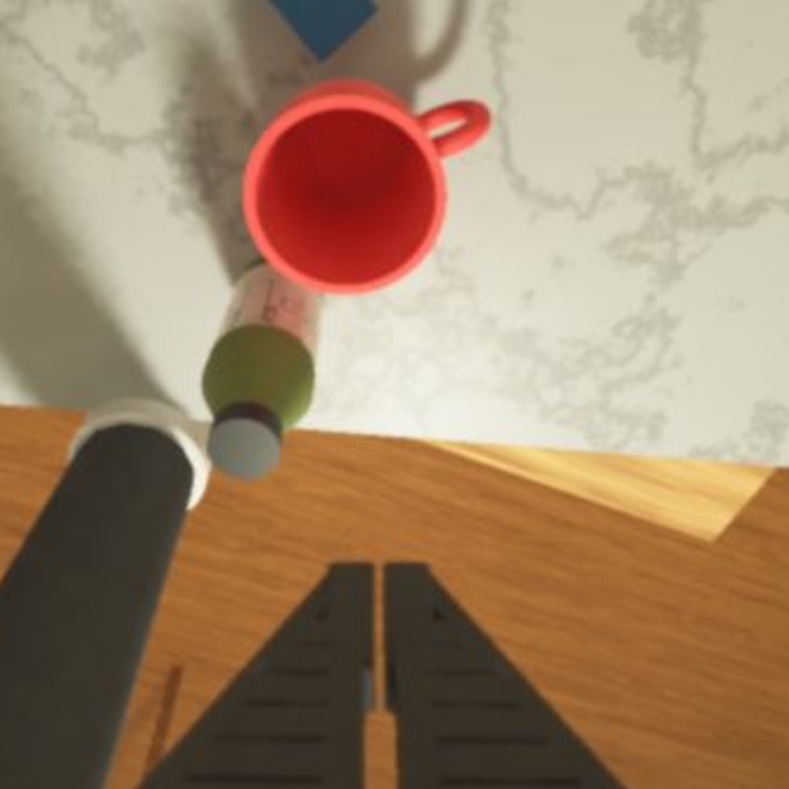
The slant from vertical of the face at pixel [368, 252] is 2°.
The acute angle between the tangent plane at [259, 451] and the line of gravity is 90°.
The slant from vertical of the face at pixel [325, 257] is 1°.
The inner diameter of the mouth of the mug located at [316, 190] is 7.5 centimeters.
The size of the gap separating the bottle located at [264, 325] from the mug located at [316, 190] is 2.8 centimeters.
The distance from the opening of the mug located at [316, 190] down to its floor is 9.4 centimeters.
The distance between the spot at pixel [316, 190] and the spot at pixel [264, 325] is 9.7 centimeters.
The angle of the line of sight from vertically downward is 32°.
